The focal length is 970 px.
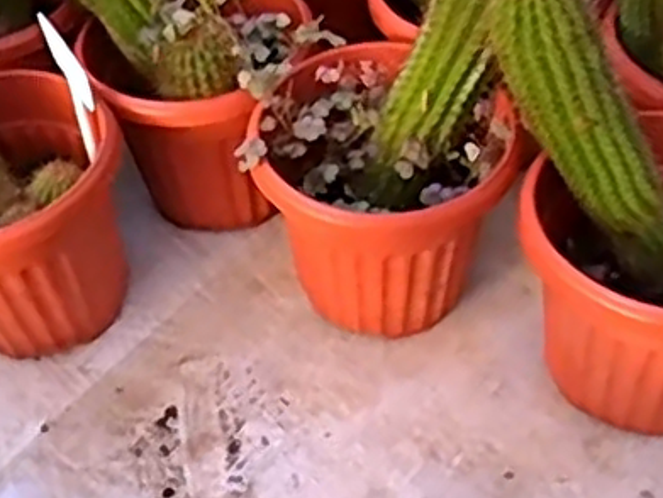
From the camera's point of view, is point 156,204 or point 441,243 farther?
point 156,204

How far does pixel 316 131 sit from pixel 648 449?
322 millimetres

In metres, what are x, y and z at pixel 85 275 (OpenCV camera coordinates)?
(-0.180, 0.019, 0.712)

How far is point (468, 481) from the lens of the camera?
0.668 m

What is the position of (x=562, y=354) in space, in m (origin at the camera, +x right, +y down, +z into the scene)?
(0.159, 0.073, 0.672)

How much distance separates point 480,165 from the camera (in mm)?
662

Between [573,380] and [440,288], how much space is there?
0.380 feet

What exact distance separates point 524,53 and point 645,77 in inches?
6.05

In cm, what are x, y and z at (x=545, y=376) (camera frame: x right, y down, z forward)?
(15.8, 9.5, 71.8)

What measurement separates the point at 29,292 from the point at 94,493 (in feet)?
0.491

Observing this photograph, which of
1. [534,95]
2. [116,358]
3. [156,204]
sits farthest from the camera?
[156,204]

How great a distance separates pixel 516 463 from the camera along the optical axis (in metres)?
0.674

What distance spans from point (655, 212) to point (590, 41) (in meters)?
0.127

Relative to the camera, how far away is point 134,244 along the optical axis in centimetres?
85.6

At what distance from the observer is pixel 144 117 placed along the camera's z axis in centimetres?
72.5

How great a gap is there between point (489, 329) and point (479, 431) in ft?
0.329

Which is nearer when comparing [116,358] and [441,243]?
[441,243]

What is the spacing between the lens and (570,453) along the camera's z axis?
67.6cm

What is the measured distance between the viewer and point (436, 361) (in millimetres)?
739

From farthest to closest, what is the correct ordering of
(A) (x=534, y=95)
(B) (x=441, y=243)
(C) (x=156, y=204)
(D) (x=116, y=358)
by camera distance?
(C) (x=156, y=204)
(D) (x=116, y=358)
(B) (x=441, y=243)
(A) (x=534, y=95)

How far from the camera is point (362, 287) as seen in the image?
2.263 feet

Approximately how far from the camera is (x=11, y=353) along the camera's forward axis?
0.759 metres
